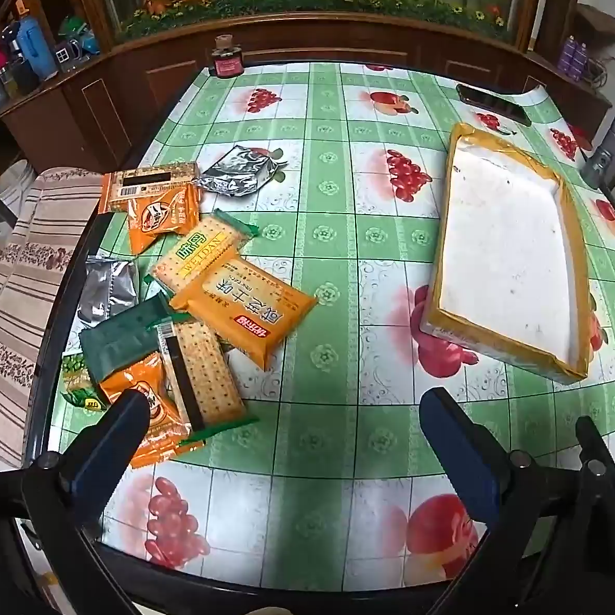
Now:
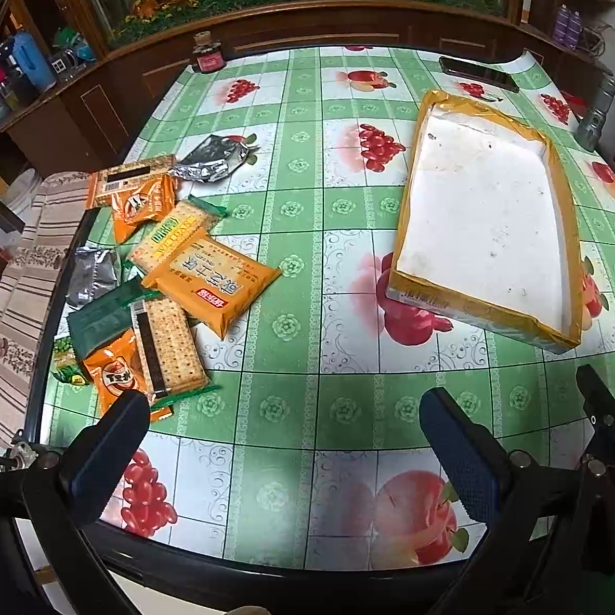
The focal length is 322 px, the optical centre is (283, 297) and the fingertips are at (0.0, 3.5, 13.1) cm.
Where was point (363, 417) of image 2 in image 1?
[399, 447]
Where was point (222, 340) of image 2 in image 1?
[261, 370]
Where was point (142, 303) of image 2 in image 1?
[170, 325]
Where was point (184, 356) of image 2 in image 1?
[221, 386]
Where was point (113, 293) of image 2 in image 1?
[133, 311]
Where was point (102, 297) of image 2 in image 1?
[120, 314]
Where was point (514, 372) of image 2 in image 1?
[529, 402]
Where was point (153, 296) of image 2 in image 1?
[181, 318]
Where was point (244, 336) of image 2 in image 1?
[281, 365]
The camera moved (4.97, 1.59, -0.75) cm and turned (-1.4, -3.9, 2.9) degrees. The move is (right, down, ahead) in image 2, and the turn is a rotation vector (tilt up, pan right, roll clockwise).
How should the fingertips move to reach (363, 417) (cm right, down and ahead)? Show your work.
Same point in image 1: (399, 447)
Lens distortion: too large to triangulate
Estimated depth ~ 21.7 cm
Right of the camera ~ 5.8 cm
Down from the camera ~ 8.7 cm
From the fingertips = (right, down, depth) - fingertips = (5.8, 8.7, 21.7) - (0.0, 3.5, 13.1) = (5.8, 5.2, 8.6) cm
Would the fingertips close on that exact spot? no
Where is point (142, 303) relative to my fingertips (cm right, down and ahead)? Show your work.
Same point in image 1: (170, 325)
Lens distortion: too large to triangulate
Estimated depth ~ 25.9 cm
Right of the camera ~ -12.2 cm
Down from the camera ~ 0.5 cm
From the fingertips = (right, down, depth) - fingertips = (-12.2, 0.5, 25.9) - (0.0, 3.5, 13.1) = (-12.2, -3.0, 12.8) cm
Would the fingertips close on that exact spot? no
